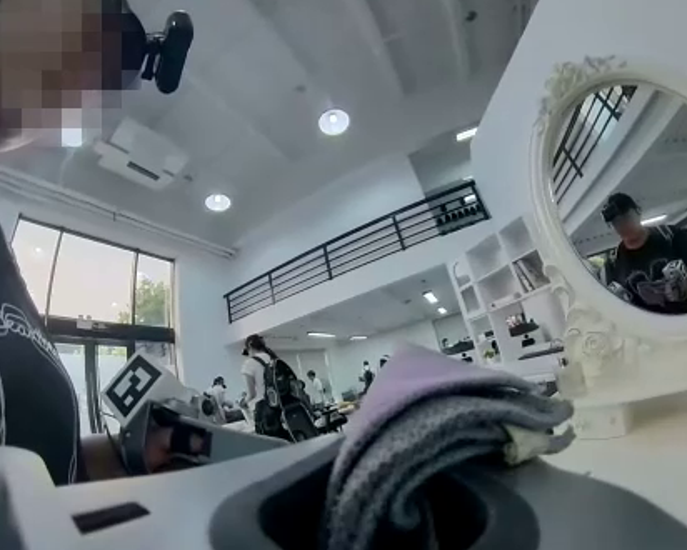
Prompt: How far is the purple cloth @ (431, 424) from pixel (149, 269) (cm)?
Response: 619.8 centimeters

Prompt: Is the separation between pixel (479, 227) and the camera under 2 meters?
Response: no

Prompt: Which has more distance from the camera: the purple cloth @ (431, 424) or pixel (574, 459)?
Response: pixel (574, 459)

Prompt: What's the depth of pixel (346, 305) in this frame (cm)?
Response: 464.0 centimeters

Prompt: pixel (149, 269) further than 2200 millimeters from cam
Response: yes

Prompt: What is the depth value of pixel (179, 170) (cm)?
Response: 430.4 centimeters

